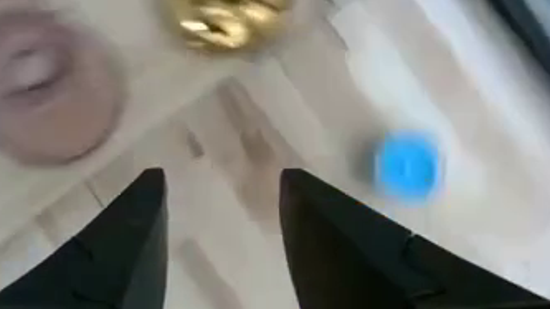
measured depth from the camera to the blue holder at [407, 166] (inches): 16
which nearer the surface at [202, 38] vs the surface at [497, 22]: surface at [202, 38]
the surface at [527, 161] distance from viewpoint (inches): 19
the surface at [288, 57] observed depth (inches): 17
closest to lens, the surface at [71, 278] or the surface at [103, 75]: surface at [71, 278]
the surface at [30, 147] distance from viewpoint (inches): 9
